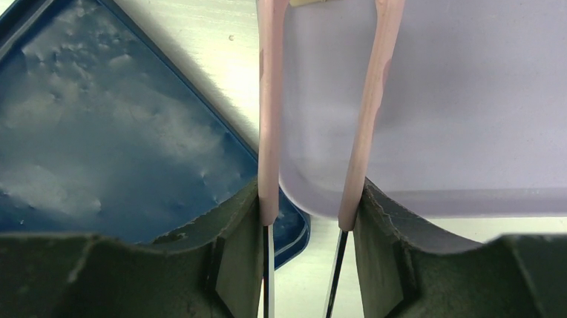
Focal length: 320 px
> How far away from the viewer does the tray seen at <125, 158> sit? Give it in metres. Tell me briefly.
Estimated at 0.180 m.
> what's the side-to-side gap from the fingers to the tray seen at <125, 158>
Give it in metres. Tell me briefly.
0.104 m left.
